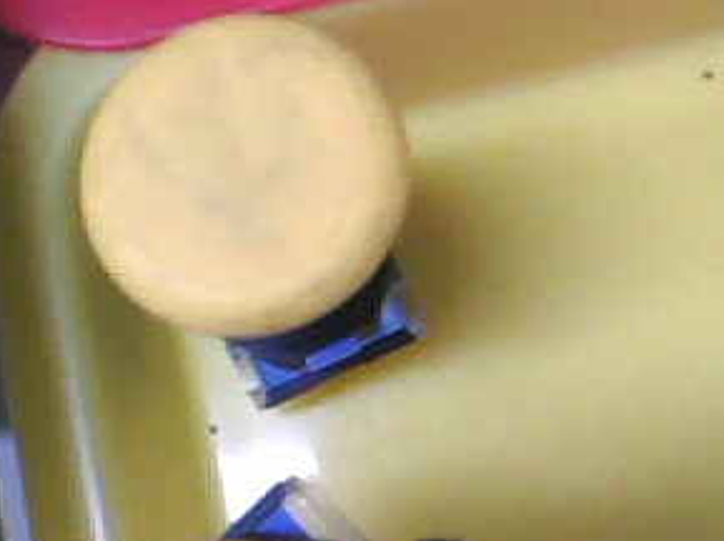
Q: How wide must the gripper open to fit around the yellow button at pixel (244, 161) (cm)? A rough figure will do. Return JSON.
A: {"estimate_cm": 4}
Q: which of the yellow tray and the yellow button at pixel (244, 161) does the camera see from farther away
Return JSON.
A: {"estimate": "yellow tray"}
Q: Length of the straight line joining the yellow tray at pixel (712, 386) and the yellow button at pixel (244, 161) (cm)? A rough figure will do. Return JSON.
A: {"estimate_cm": 10}
